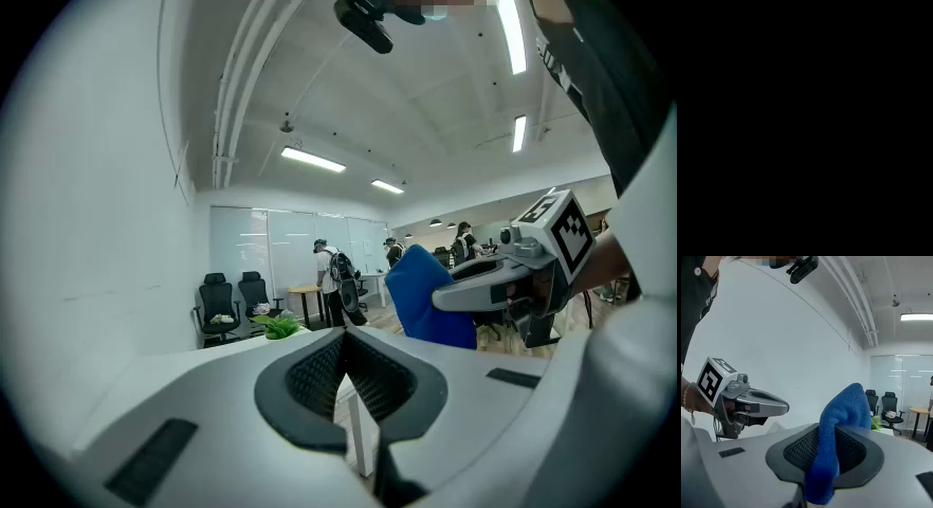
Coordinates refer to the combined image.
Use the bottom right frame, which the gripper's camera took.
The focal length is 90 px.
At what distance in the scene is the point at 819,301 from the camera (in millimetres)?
1082

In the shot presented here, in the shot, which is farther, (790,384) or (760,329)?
(790,384)

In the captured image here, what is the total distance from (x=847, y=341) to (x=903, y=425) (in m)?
2.997

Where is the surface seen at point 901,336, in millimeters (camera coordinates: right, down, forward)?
(2941, -1518, 1577)

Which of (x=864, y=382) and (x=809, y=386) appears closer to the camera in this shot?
(x=809, y=386)

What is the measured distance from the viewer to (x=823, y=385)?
48.78 inches

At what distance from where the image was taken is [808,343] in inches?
40.49

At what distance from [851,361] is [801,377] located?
1.469 metres

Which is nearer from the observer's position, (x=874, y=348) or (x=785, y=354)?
(x=785, y=354)

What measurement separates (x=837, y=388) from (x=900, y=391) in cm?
216.2

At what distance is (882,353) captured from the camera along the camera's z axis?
211.5 cm

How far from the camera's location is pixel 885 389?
2.005 meters

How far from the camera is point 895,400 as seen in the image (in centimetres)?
165.8

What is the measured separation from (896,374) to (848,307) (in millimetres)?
2495

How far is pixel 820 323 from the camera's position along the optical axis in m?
1.141

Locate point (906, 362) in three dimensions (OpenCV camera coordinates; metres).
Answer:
(2.913, -0.586, 1.513)

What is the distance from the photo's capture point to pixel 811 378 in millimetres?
1096
